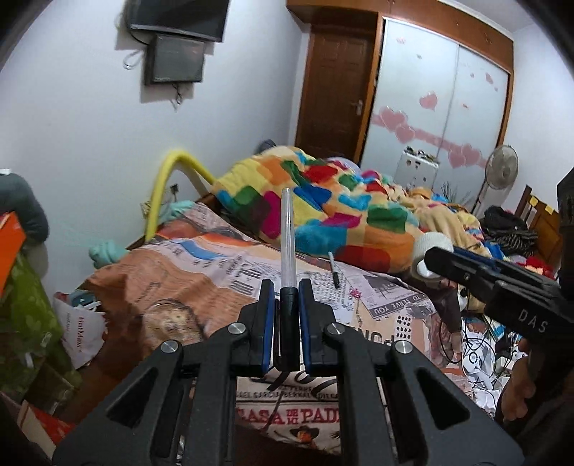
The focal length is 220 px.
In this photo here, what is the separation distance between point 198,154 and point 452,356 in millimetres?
1708

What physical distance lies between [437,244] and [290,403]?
37.9 cm

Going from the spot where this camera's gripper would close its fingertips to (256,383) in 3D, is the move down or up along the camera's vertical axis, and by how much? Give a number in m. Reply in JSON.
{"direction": "down", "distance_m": 0.251}

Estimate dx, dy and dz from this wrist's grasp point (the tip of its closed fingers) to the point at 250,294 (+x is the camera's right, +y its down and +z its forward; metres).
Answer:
(-0.083, 0.108, 0.351)

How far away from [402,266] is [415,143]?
1.79 meters

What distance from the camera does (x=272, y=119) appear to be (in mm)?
2232

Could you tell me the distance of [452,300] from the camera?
492mm

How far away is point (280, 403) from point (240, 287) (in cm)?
27.8

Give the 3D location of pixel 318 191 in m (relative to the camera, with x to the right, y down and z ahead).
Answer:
(0.125, -0.163, 0.883)

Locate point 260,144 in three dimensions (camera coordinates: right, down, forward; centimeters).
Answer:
(-27.9, -91.6, 218.8)

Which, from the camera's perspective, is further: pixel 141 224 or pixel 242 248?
pixel 141 224

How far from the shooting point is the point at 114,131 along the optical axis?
735mm

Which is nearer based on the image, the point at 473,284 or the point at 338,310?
the point at 473,284

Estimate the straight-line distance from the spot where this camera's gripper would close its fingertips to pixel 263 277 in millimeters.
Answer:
410

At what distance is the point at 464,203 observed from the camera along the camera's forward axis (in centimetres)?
182.2

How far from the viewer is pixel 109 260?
673mm

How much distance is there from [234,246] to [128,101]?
0.94 m

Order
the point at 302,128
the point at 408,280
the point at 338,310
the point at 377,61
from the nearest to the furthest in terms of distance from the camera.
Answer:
the point at 338,310 → the point at 408,280 → the point at 377,61 → the point at 302,128

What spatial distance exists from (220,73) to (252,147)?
88.9 centimetres

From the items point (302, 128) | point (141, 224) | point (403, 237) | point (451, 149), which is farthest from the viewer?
point (302, 128)

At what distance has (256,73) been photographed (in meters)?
1.61

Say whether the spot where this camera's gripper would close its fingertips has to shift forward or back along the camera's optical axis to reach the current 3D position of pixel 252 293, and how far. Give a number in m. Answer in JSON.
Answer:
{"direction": "forward", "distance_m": 0.354}

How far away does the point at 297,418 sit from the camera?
305mm

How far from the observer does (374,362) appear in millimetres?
64

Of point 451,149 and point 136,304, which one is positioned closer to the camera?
point 136,304

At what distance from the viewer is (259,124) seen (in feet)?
6.63

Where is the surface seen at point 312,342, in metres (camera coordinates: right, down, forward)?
(0.009, 0.041, 0.073)
